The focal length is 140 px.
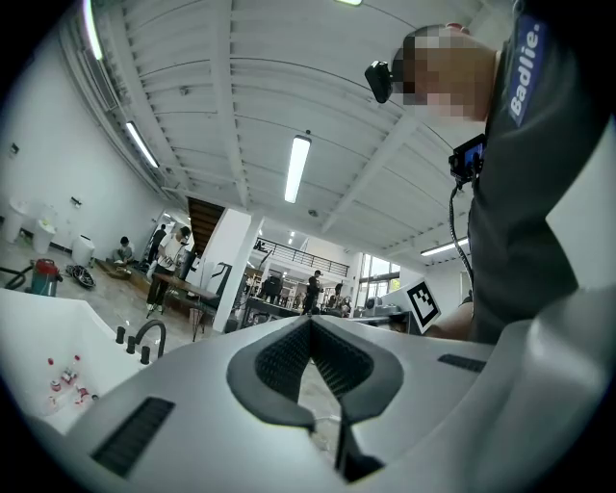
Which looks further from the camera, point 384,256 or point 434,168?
point 384,256

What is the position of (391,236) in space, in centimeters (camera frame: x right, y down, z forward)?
(197.7, -21.8, 320.6)

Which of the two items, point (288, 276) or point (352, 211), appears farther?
point (288, 276)

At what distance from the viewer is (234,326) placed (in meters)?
2.588

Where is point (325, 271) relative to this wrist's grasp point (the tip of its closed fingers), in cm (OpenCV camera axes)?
(62.0, 88.9, 515.1)

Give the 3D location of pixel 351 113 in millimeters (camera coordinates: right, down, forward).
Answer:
(458, -1410, 1193)

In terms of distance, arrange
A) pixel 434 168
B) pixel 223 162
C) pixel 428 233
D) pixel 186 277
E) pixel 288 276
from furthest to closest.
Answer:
pixel 288 276, pixel 186 277, pixel 428 233, pixel 223 162, pixel 434 168

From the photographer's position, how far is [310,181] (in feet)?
7.747

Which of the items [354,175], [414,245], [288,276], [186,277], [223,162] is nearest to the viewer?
[354,175]

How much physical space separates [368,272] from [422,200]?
168.28 inches

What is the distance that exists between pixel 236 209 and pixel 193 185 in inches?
60.68

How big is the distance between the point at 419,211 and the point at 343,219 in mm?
1531

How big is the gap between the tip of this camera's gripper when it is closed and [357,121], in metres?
1.901

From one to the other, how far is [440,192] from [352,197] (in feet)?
4.504

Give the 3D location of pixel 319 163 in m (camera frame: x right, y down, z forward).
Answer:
(0.151, -1.207, 1.958)

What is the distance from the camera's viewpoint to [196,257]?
365.4 cm

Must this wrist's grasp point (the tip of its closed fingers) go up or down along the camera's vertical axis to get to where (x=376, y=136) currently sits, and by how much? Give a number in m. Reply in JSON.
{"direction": "up", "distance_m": 1.311}

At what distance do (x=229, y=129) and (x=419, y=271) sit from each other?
5.872 meters

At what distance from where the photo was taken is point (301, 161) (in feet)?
5.312

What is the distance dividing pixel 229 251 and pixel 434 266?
247.05 inches

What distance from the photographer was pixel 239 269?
2952mm

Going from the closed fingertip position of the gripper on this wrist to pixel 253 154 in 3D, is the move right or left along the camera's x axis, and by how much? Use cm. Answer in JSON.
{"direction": "left", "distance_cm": 89.7}

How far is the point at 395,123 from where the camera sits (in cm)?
113.8

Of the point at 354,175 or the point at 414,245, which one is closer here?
the point at 354,175

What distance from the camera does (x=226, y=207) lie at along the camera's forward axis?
338.2 centimetres

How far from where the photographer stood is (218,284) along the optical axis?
3.117 meters

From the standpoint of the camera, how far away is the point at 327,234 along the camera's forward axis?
3.694 m
